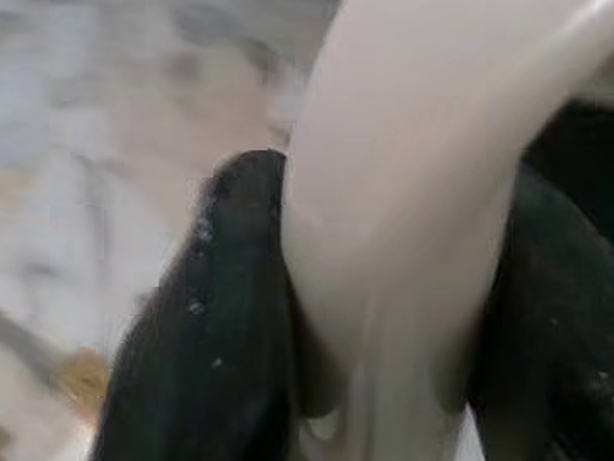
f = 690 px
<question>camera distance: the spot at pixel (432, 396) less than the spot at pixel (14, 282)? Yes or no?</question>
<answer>yes</answer>
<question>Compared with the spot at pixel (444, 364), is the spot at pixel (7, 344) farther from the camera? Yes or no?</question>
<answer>yes</answer>
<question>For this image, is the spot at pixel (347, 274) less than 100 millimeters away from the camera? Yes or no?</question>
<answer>yes</answer>
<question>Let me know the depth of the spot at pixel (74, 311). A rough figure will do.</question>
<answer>917 millimeters</answer>
